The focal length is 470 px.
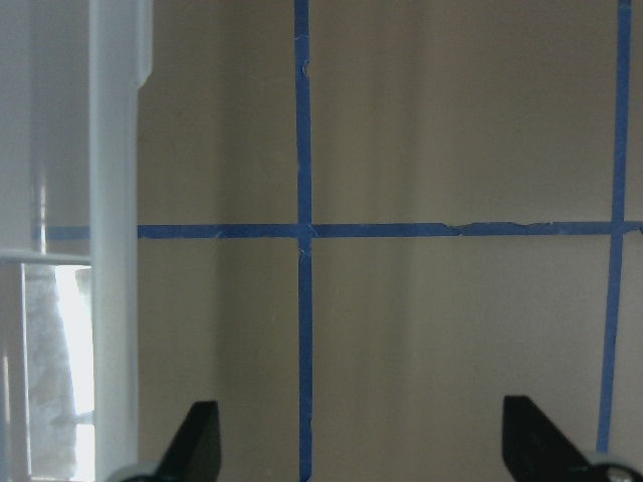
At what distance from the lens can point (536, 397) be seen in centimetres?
35.9

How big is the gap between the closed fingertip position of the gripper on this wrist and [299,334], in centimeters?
18.6

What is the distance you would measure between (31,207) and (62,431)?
165 millimetres

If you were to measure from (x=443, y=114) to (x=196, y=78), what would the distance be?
174 mm

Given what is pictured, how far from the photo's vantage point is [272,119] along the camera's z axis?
12.78 inches

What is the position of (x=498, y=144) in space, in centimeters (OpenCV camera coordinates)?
(12.7, -7.1, 33.5)

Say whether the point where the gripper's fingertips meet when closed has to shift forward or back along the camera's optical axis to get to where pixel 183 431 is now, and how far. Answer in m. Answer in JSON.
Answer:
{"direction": "back", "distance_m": 0.034}

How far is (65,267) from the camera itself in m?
0.328

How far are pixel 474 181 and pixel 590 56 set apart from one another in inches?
4.74

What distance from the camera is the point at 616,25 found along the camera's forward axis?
1.084 ft

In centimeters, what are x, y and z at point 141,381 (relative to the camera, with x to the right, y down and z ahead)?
(-13.3, 10.1, 34.1)

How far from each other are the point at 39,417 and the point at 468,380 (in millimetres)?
319

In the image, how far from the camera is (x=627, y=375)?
1.186ft

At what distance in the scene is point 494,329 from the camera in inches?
13.83

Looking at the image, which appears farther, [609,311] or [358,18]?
[609,311]

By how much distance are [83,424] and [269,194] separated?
0.217m

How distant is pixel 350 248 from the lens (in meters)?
0.338

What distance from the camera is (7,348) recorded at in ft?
1.090

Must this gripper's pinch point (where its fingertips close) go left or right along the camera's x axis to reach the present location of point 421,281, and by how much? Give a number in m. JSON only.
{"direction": "right", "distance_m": 0.060}

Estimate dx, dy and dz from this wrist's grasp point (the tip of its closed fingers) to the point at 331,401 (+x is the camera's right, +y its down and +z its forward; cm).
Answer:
(-0.6, 6.2, 19.0)

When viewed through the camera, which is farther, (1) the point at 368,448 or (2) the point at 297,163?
(1) the point at 368,448

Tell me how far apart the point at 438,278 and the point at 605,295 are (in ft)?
0.427

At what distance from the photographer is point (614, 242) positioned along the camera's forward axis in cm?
34.9

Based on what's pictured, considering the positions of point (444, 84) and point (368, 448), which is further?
point (368, 448)

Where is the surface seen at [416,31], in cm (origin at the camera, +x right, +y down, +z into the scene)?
(6.5, -14.7, 32.3)
